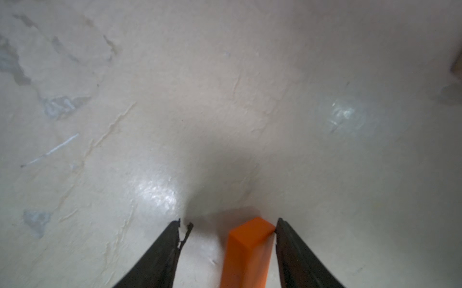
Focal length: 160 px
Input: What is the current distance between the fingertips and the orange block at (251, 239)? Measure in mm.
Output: 17
